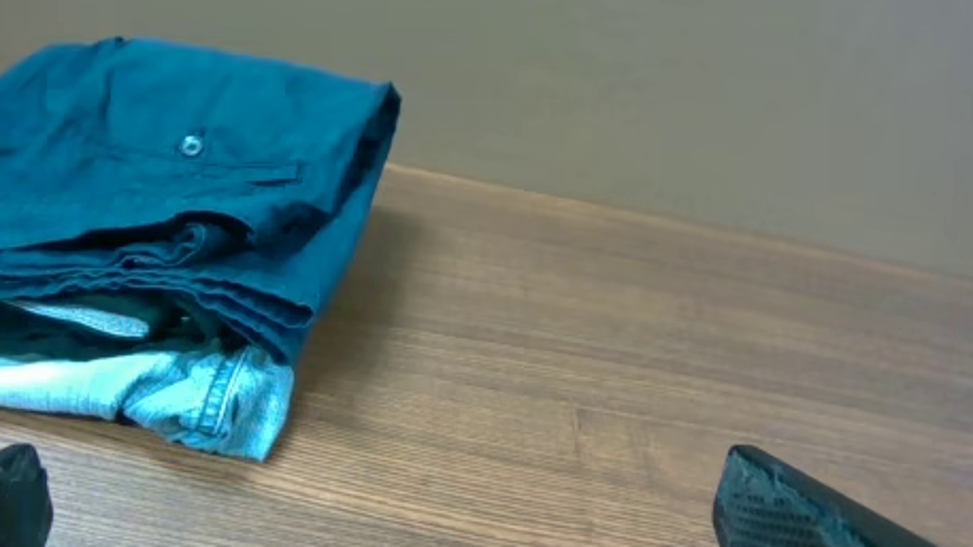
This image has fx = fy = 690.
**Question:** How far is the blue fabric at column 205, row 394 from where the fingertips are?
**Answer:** Approx. 21.4 centimetres.

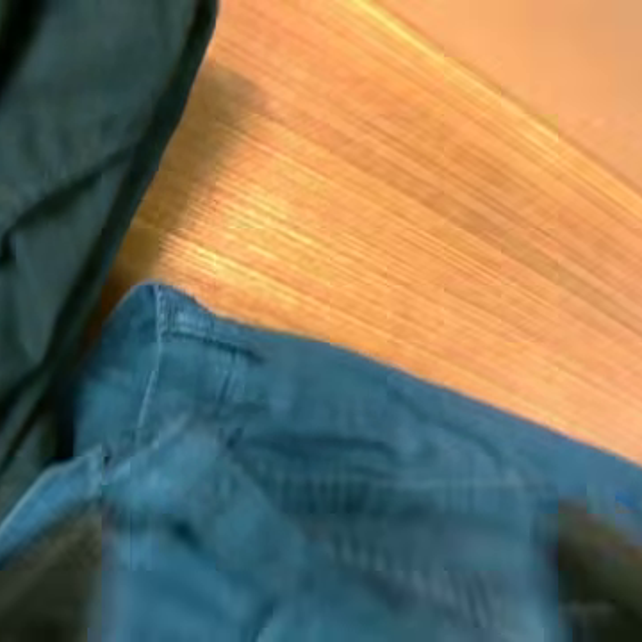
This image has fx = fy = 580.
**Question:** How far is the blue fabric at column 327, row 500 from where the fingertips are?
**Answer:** Approx. 15.5 centimetres.

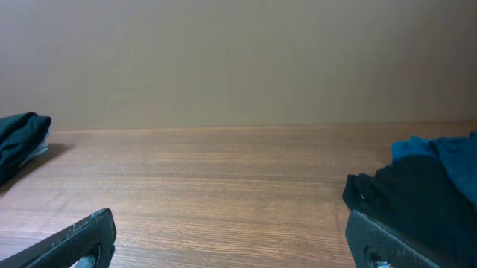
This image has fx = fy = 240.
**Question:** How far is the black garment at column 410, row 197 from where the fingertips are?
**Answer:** Approx. 32.2 centimetres.

